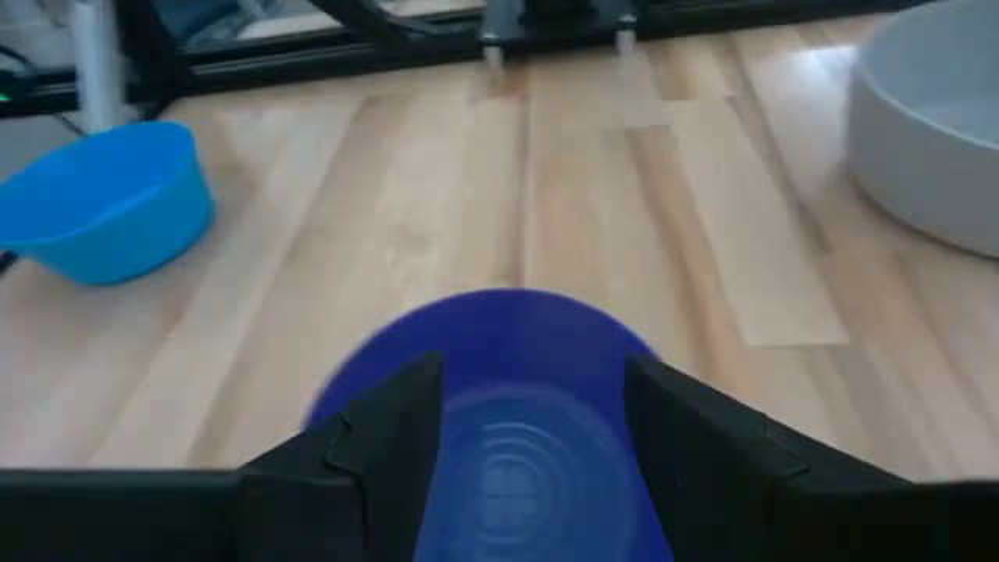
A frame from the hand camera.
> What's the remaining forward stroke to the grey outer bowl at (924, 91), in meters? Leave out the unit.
0.202
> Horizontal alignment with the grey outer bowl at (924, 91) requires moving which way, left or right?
right
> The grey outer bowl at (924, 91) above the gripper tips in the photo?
yes
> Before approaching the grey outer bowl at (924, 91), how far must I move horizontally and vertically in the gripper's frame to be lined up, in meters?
0.226 right, 0.058 up
